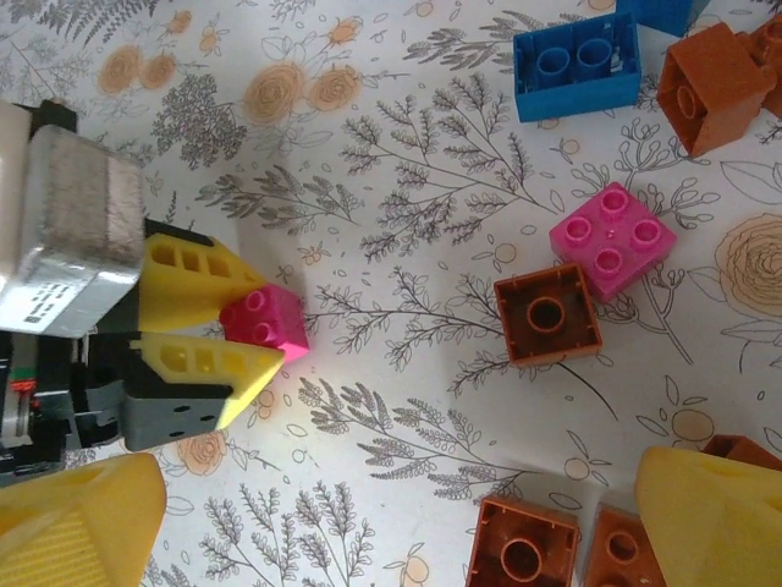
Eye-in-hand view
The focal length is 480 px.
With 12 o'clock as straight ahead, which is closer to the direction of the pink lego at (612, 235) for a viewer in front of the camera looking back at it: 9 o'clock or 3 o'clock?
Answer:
9 o'clock
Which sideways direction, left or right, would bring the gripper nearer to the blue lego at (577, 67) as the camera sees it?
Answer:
right
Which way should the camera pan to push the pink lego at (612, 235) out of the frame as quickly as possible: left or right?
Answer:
left
